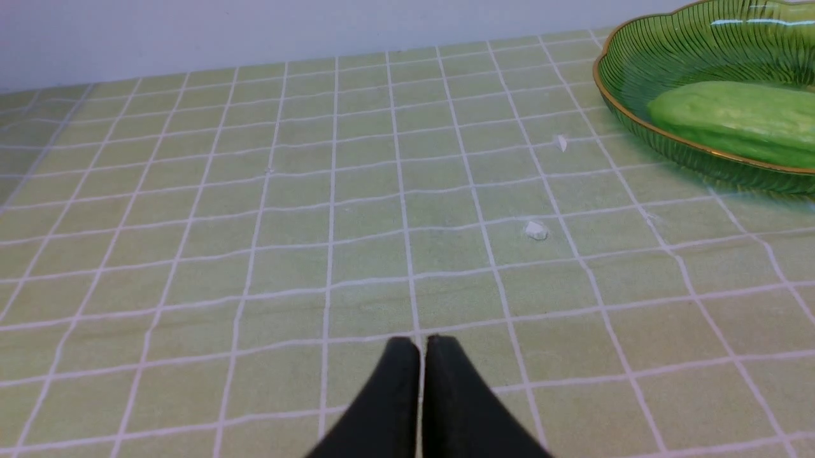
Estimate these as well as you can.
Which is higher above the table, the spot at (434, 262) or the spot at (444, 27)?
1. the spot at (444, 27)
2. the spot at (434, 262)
1.
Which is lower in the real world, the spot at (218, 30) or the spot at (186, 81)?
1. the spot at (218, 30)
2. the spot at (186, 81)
2.
